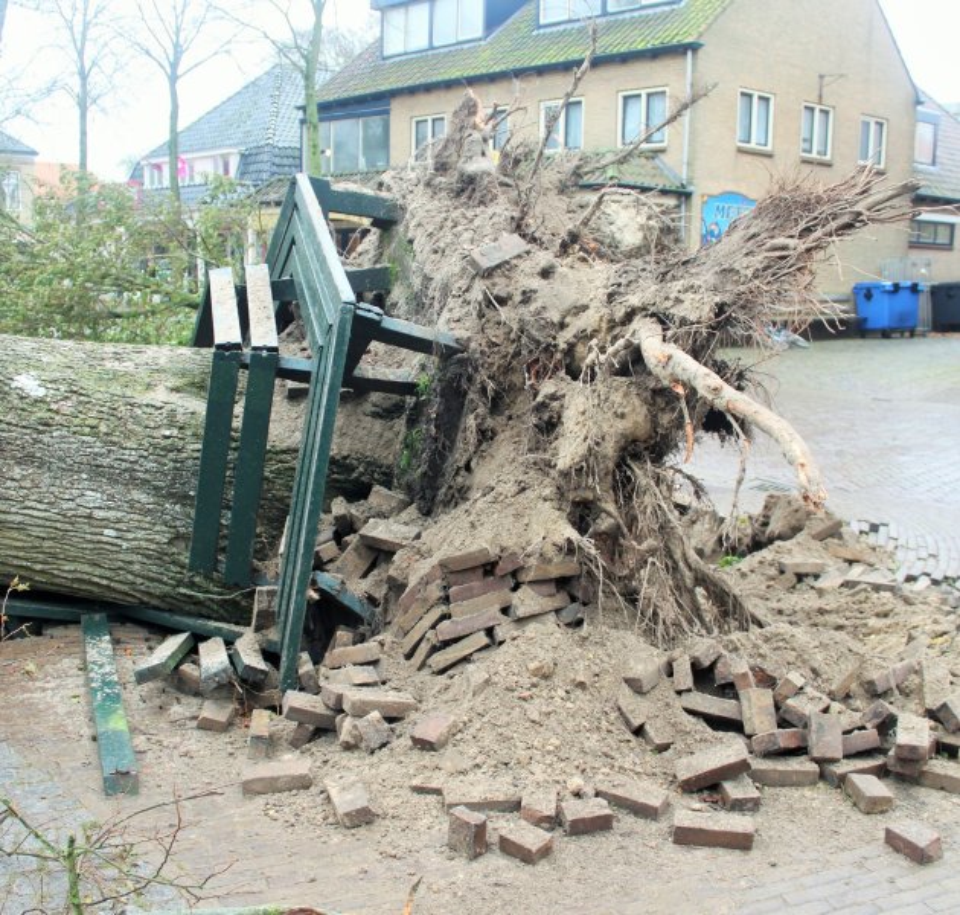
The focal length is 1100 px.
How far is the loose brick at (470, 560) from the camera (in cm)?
544.5
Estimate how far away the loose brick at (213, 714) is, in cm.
531.6
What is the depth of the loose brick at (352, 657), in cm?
550.4
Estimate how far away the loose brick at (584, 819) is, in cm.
428.1
